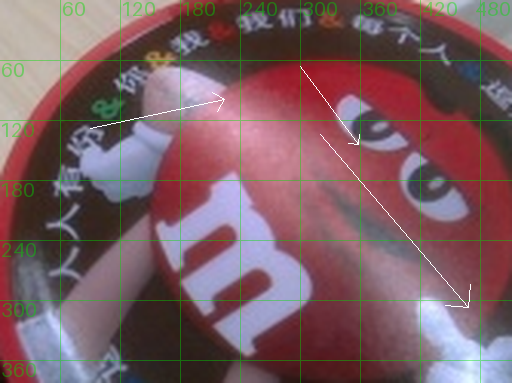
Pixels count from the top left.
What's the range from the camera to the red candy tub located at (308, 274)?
6.9 centimetres
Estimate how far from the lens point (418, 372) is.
6.6 centimetres
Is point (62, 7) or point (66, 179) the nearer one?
point (66, 179)
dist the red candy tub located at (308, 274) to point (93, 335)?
2.2 centimetres
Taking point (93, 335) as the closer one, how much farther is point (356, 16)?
2.4 centimetres
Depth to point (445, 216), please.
7.4 centimetres
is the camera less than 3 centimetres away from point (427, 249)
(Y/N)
N
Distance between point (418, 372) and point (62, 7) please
32.2 centimetres
